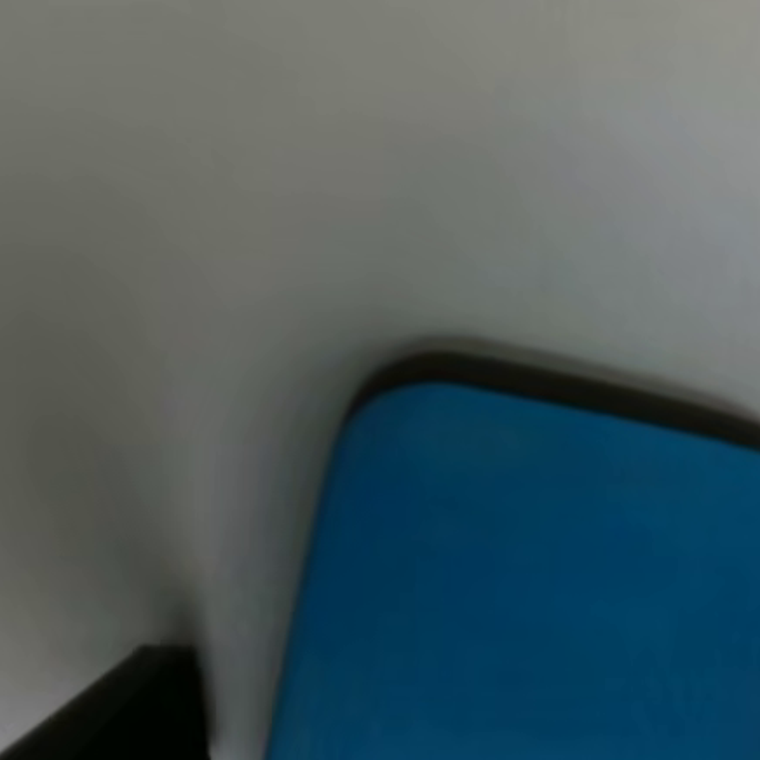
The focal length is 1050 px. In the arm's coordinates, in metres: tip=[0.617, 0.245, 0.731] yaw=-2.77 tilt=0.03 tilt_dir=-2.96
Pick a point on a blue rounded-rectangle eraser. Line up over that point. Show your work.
Blue rounded-rectangle eraser: pixel (570, 586)
Where the gripper would land: (533, 681)
Gap right in the picture: about 0.003 m
Gap up in the picture: about 0.019 m
Picture right, in the arm's axes = (cos(yaw), sin(yaw)) = (cos(-2.77), sin(-2.77)) = (-0.932, -0.363)
Picture up, in the arm's axes = (-sin(yaw), cos(yaw)) = (0.363, -0.932)
Move = gap right * picture right + gap up * picture up = 0.003 * (-0.932, -0.363) + 0.019 * (0.363, -0.932) = (0.004, -0.019) m
Target = tip + move = (0.617, 0.245) + (0.004, -0.019) = (0.621, 0.226) m
Distance to move = sqrt(0.004^2 + (-0.019)^2) = 0.019 m
Lined up to begin with (within 0.02 m)? 0.019 < 0.02, so yes
